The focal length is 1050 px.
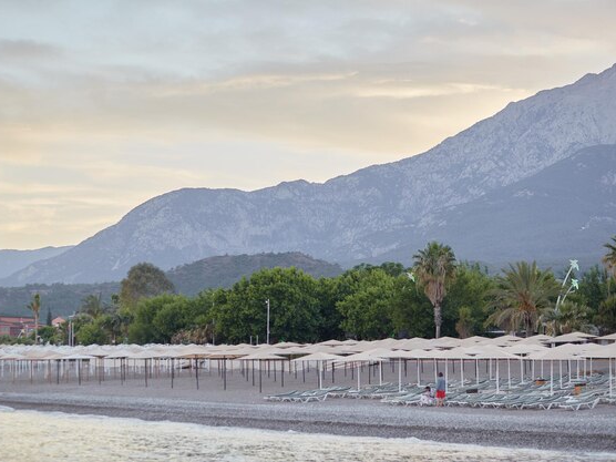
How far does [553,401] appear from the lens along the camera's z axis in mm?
43442

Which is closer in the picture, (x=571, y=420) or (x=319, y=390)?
(x=571, y=420)

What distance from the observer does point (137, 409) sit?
53.3 meters

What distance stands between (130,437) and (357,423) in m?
9.29

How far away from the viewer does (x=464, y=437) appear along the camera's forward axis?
38212 millimetres

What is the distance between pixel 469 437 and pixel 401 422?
448 cm

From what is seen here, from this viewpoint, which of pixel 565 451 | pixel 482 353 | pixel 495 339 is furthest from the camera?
pixel 495 339

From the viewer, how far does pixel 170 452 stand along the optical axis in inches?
1489

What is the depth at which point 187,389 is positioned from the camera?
6518 cm

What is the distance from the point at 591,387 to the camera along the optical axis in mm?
52073

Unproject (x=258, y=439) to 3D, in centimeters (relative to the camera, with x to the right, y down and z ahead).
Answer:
(-191, 805, 4051)

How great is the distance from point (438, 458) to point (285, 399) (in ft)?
61.5

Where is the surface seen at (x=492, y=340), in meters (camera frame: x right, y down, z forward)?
(11.50, 6.84, 65.49)

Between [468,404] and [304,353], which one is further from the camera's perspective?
[304,353]

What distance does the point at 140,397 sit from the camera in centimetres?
5932

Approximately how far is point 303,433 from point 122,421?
10.9 meters

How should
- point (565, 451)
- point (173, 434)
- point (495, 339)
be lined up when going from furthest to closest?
point (495, 339) → point (173, 434) → point (565, 451)

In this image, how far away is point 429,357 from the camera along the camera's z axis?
5162cm

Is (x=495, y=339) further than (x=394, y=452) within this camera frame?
Yes

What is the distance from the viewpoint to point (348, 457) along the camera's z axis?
35.2 meters

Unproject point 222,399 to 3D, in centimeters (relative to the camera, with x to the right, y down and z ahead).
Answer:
(-457, 897, 5580)

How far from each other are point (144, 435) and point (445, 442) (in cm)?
1291

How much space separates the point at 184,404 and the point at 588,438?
23573mm
